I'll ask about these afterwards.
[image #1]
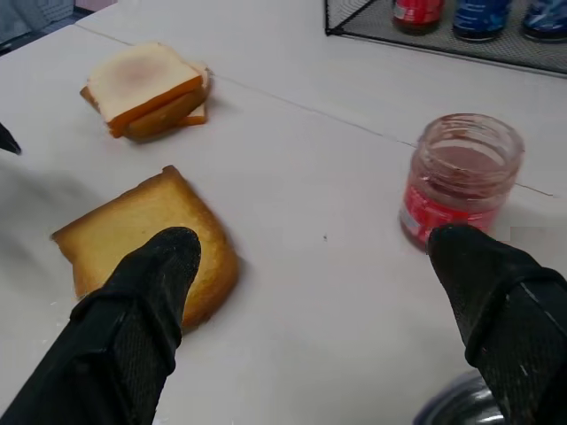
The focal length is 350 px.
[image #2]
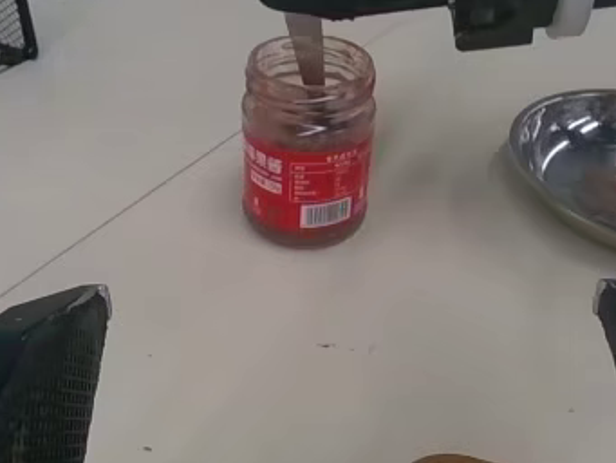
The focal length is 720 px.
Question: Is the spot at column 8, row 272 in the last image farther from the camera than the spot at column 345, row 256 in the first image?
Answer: yes

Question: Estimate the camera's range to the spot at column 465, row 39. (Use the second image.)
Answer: 25.8 cm

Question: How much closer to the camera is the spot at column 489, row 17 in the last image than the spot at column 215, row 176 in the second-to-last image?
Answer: 7.0 cm

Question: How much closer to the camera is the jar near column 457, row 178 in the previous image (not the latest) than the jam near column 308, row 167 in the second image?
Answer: 9.8 cm

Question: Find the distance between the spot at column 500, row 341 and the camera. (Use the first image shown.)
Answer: 7.0 cm

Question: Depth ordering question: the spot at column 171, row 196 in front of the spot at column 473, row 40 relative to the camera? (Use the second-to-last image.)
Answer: yes

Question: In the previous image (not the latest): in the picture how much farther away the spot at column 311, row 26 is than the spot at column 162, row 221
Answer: 21.9 cm

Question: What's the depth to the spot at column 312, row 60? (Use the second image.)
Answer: 28.6 cm

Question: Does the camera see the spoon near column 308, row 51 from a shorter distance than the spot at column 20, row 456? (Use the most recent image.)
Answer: no

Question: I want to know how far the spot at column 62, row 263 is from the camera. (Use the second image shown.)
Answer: 30.6 cm

